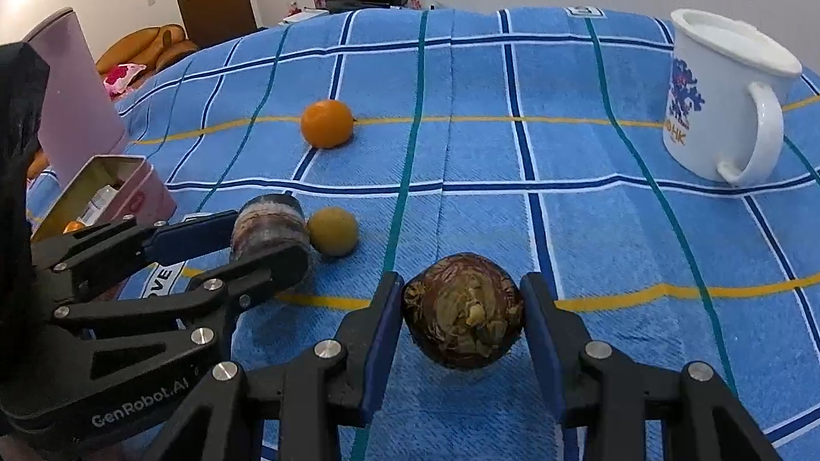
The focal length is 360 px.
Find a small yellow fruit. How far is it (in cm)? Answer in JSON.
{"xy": [332, 229], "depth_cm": 16.7}
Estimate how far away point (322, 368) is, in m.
0.067
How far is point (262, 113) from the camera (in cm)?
28.6
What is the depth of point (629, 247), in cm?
15.8
